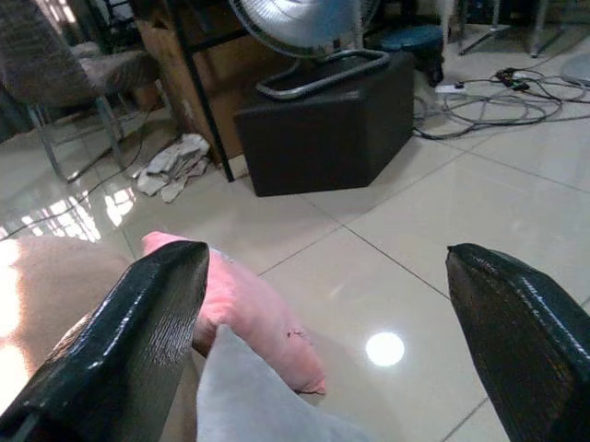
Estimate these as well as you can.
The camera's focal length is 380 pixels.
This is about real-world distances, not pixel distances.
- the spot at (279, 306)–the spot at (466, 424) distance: 14.7 inches
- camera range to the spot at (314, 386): 27.8 inches
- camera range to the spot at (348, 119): 40.6 inches
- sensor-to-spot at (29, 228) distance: 54.2 inches
